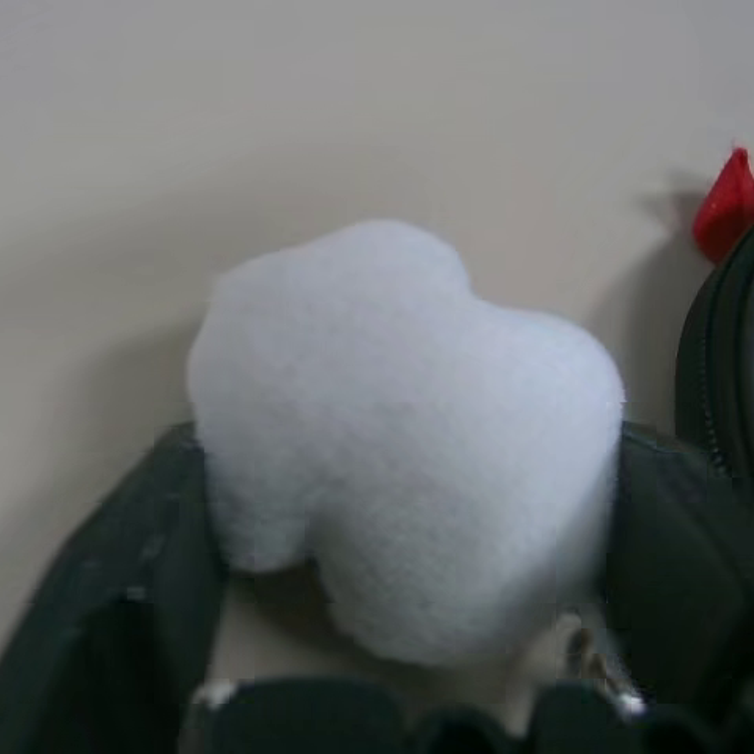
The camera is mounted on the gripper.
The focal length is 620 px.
**Question:** Longest visible extent of the pom-pom charm near 402,501 (millimetres)? Format: JSON
**Answer:** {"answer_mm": 63}

**Question:** Determine the physical width of the pom-pom charm near 402,501. Measure in millimetres. Format: JSON
**Answer:** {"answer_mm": 43}

